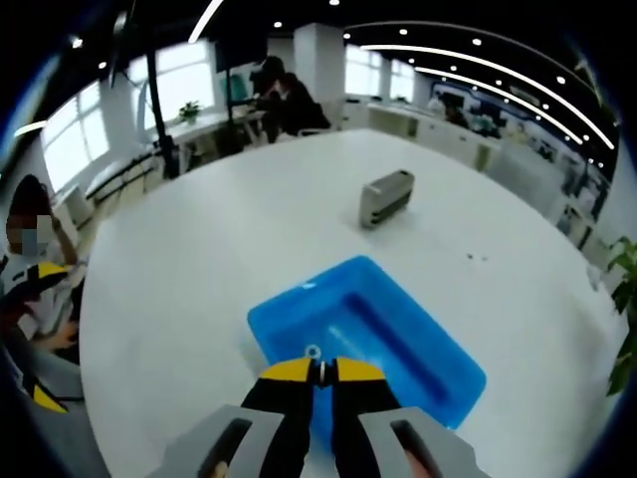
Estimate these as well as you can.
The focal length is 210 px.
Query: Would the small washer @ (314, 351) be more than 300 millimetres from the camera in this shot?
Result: No
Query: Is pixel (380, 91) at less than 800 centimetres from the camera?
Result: Yes
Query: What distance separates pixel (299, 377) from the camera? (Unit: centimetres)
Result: About 7.9 centimetres
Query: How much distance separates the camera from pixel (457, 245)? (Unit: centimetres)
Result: About 29.4 centimetres
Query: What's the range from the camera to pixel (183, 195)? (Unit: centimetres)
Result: About 41.0 centimetres
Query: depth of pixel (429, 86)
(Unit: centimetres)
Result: About 406.9 centimetres
